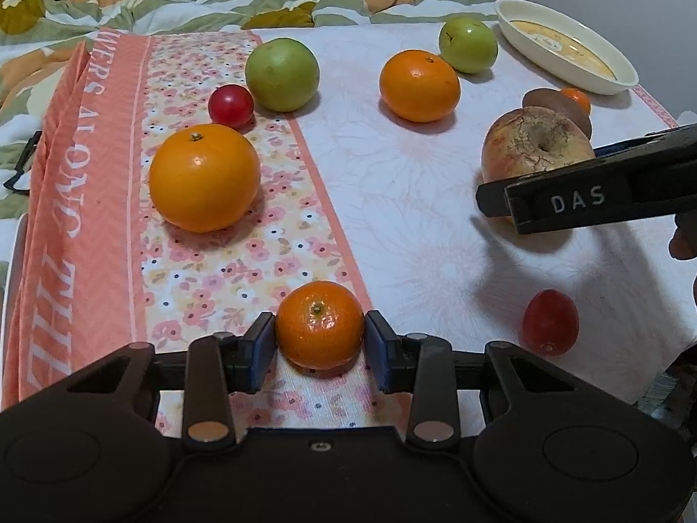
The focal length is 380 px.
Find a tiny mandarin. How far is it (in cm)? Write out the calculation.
Location: (318, 322)
Edge pixels: (312, 368), (326, 281)
Span in the image = √((326 − 312)² + (368 − 281)²) = 88 px
Physical span ≈ 3.5 cm
Depth = focal length × physical span / span in the image = 380 × 3.5 / 88 = 15.1 cm
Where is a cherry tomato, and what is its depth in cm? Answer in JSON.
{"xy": [552, 317], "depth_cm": 15.5}
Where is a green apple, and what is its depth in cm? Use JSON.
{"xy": [469, 46], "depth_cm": 28.4}
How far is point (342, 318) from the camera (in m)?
0.14
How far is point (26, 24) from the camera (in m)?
0.62
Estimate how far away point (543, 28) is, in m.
0.41
